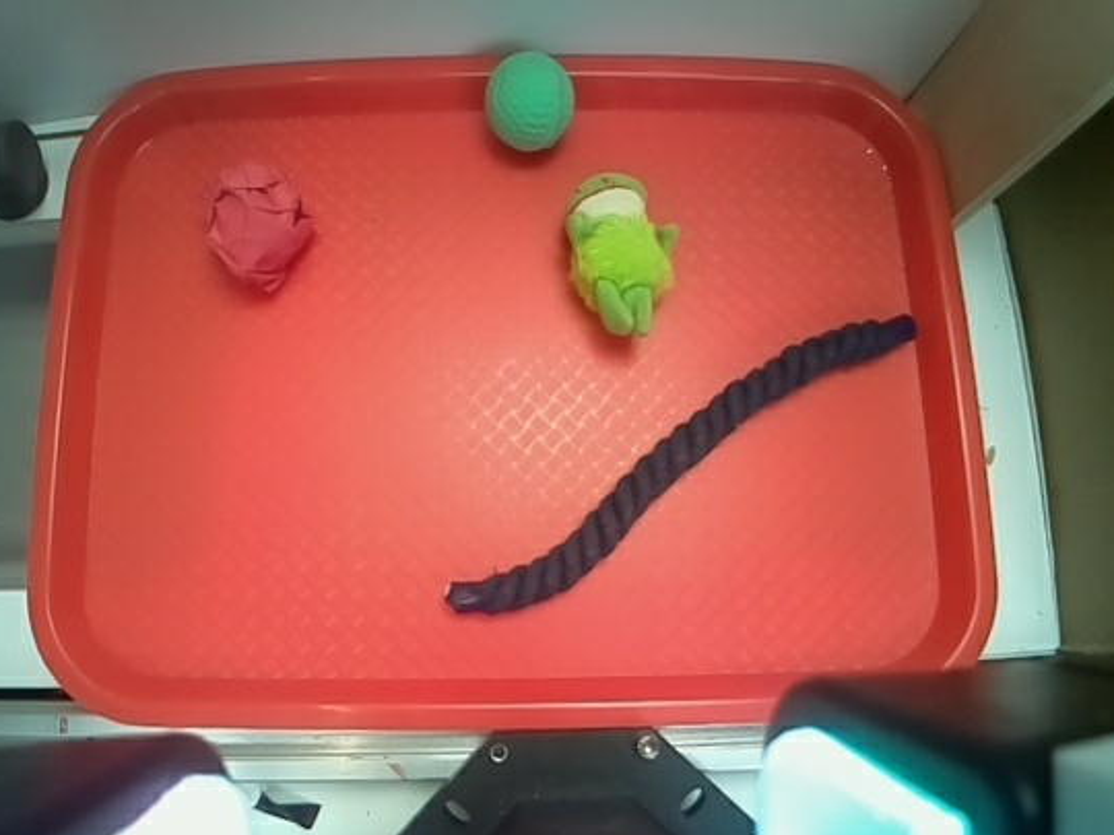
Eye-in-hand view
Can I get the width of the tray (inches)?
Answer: 10.0 inches
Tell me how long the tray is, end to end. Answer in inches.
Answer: 16.0 inches
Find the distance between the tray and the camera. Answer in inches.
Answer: 11.2 inches
